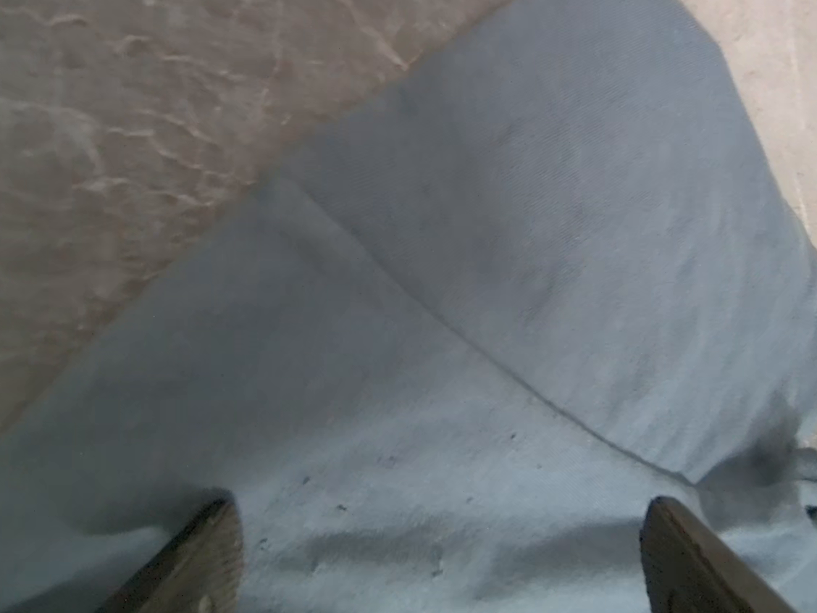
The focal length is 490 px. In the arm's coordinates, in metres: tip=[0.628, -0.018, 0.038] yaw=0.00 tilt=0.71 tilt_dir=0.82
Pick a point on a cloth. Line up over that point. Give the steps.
Cloth: at (499, 221)
Going straight down, the gripper lands at: (391, 498)
Offset right in the image ~ 0.027 m
Offset up in the image ~ 0.061 m
Image right, in the arm's axes = (cos(yaw), sin(yaw)) = (cos(0.00), sin(0.00)) = (1.000, 0.000)
Image up, in the arm's axes = (-sin(yaw), cos(yaw)) = (0.000, 1.000)
Move = offset right * image right + offset up * image up = 0.027 * (1.000, 0.000) + 0.061 * (0.000, 1.000) = (0.027, 0.061) m
New position = tip + move = (0.628, -0.018) + (0.027, 0.061) = (0.655, 0.043) m
Length of the move = sqrt(0.027**2 + 0.061**2) = 0.067 m
Already lined up (within 0.02 m)? 0.067 >= 0.02, so no
